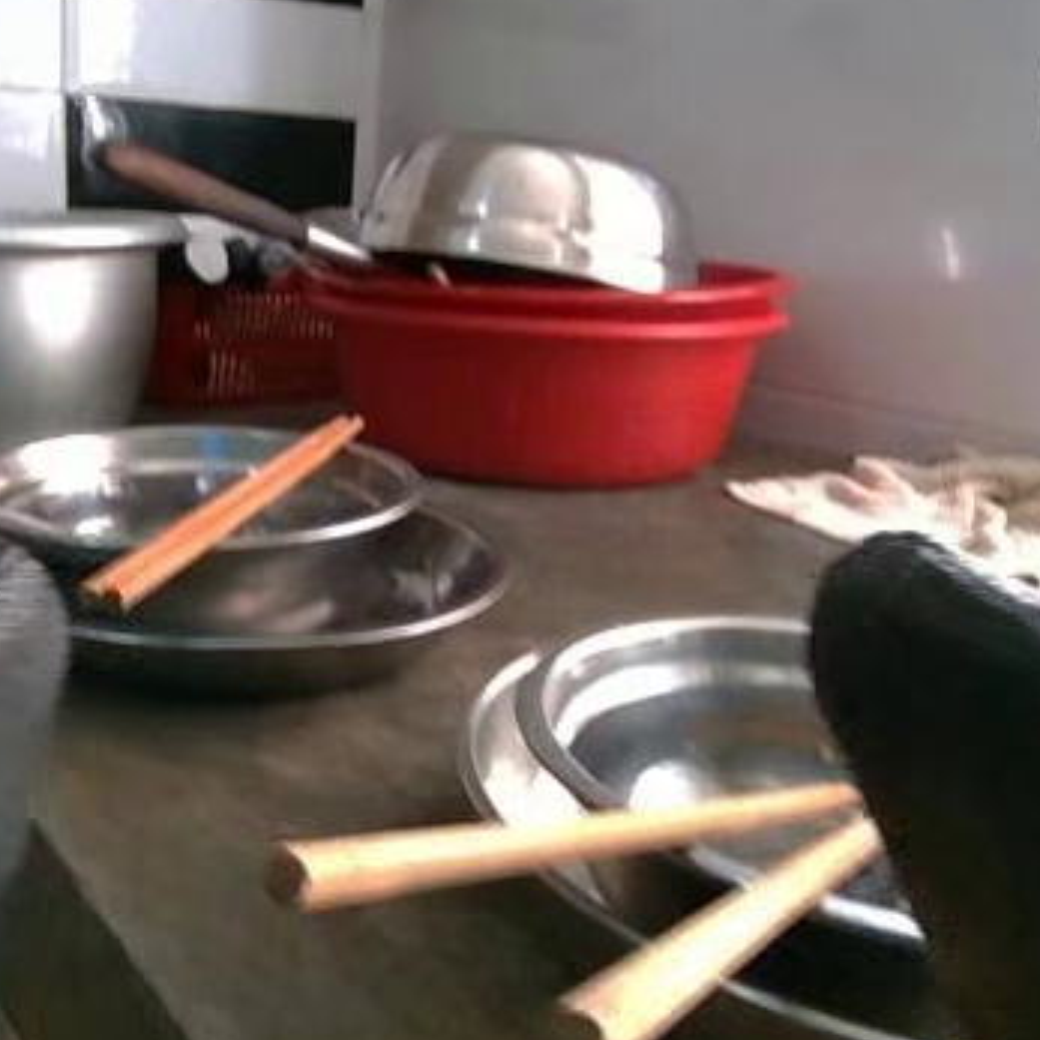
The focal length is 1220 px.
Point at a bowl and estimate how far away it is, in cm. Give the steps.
Pixel: (331, 624)
Edge pixels: (98, 673), (504, 568)
Span in the image = sqrt((504 - 98)^2 + (673 - 568)^2) = 419 px
Physical span ≈ 13.9 cm
Depth = focal length * physical span / span in the image = 1220 * 13.9 / 419 = 40.5 cm
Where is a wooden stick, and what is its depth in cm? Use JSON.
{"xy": [319, 873], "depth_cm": 13.3}
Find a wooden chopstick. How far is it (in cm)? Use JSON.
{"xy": [118, 585], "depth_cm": 29.0}
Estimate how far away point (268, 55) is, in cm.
105.3
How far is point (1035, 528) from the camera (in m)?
0.595
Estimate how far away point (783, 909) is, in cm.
16.5
